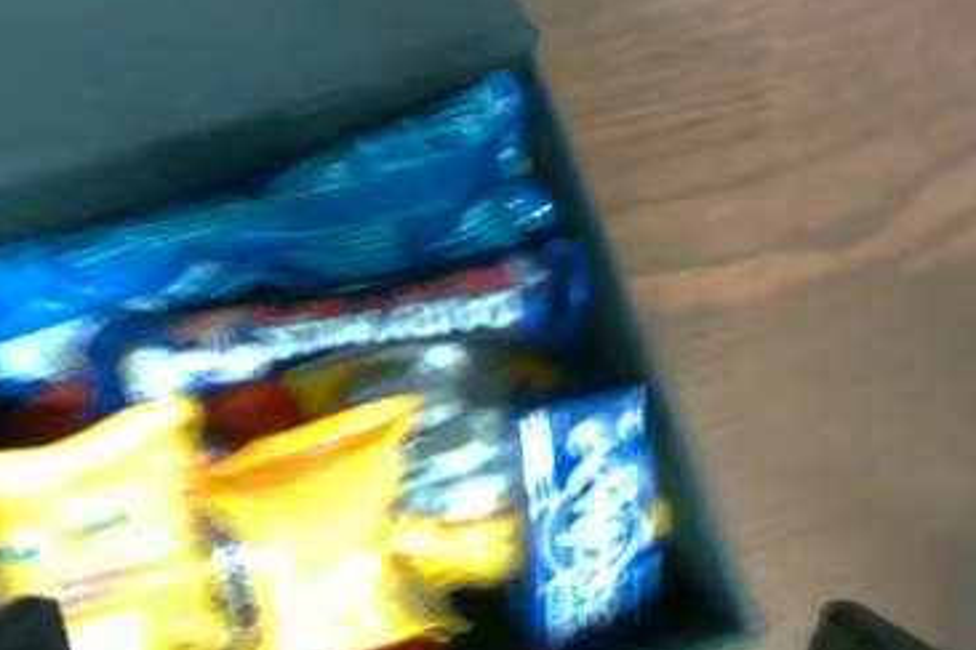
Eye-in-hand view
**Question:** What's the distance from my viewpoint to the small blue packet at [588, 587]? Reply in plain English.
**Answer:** Along the camera's viewing axis, the small blue packet at [588, 587] is 24.3 cm out.

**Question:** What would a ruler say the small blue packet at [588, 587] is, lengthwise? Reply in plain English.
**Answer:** Measured along its longest side, the small blue packet at [588, 587] is about 6.9 cm.

